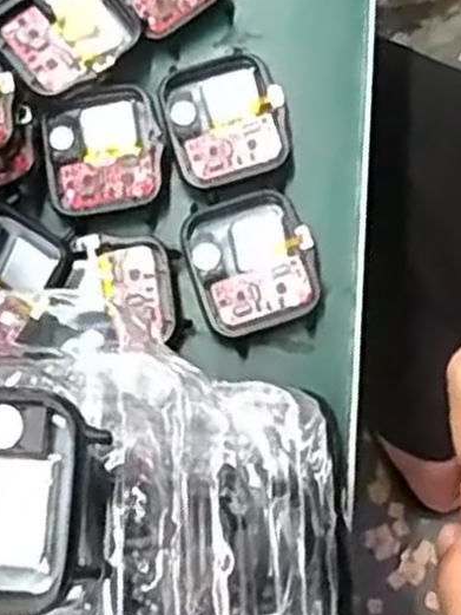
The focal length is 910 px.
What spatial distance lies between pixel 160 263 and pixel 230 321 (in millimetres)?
29

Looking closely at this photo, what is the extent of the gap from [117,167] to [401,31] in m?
0.897

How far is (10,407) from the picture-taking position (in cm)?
16.0

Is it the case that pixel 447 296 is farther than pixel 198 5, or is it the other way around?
pixel 447 296

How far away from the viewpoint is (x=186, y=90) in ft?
0.975

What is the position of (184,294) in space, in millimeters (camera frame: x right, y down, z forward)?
(-15, -4, 290)

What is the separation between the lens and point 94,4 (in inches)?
11.49

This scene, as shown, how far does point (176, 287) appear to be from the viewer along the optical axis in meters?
0.288

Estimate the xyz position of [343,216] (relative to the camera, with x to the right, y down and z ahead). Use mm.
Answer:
(37, -30, 297)

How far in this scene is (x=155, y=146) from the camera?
0.293m

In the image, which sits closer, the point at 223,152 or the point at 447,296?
the point at 223,152

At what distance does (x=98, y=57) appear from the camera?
29.1 cm

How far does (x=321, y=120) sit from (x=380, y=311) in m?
0.380

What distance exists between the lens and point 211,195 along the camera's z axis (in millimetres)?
291

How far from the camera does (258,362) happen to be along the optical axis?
11.32 inches

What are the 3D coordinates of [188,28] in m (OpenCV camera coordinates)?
(-0.015, -0.096, 0.308)

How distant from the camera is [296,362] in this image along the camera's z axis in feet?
0.943

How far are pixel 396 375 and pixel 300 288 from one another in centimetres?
44.6

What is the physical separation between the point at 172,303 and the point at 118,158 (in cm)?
5.1

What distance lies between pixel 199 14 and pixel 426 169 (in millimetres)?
255
